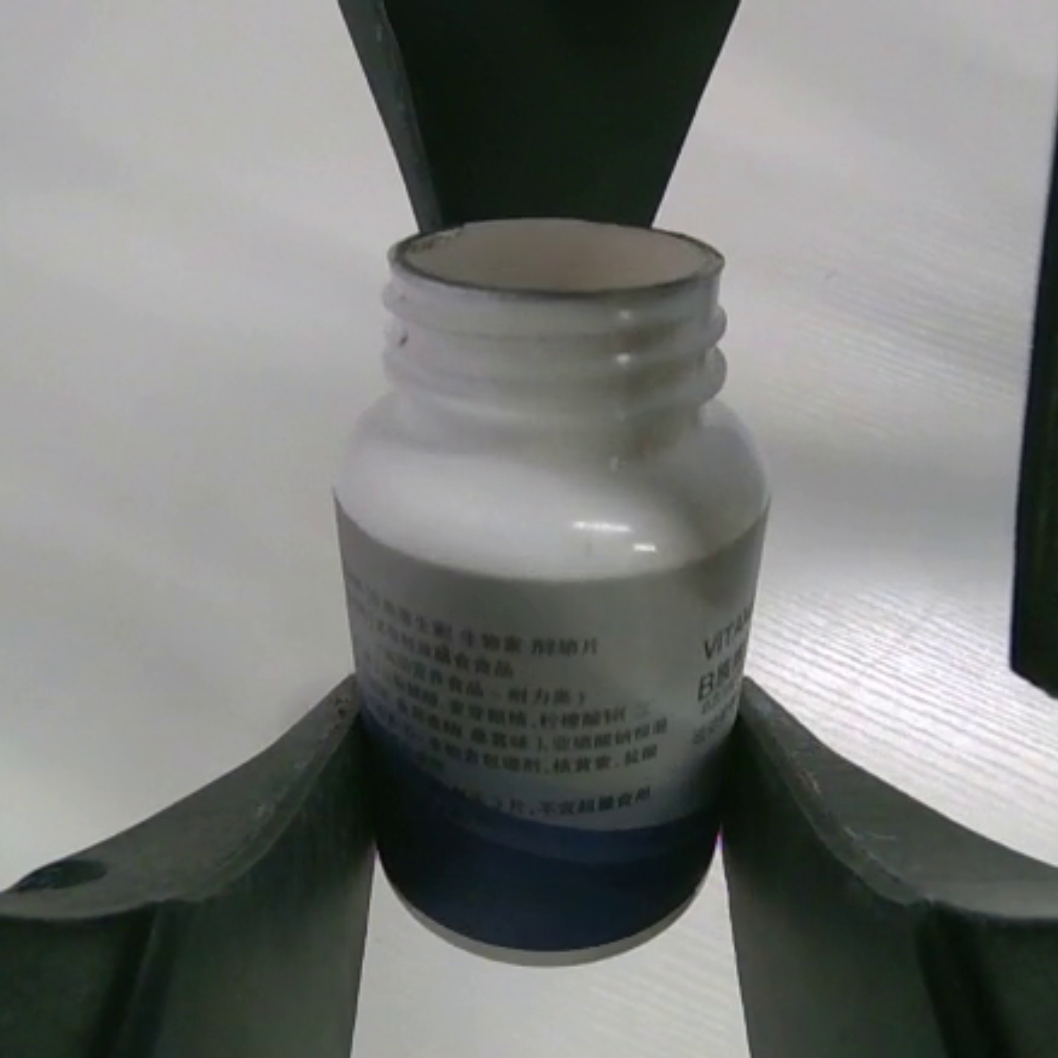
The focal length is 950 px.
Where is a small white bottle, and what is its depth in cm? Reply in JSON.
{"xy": [549, 556], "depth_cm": 9.4}
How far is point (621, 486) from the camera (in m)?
0.097
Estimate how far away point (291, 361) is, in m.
0.388
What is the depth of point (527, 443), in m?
0.096
